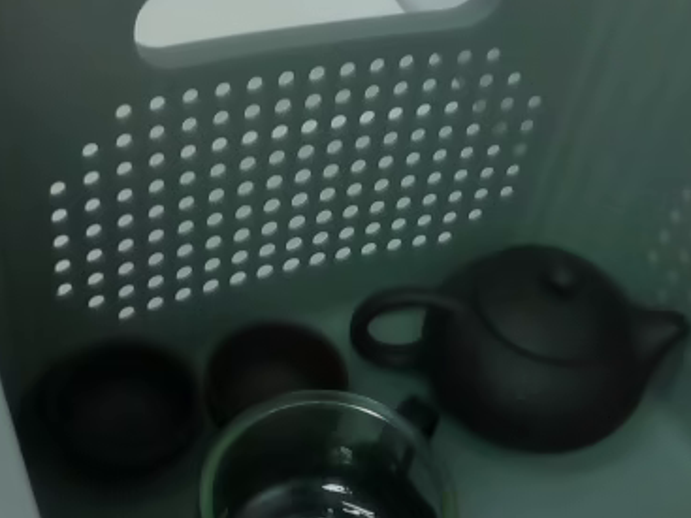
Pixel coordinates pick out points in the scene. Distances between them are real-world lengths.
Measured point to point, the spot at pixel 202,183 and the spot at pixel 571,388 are 14 cm apart.
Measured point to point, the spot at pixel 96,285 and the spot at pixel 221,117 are 7 cm apart.
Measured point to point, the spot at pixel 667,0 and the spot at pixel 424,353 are 14 cm apart.
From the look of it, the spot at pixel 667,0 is 35 cm from the camera.
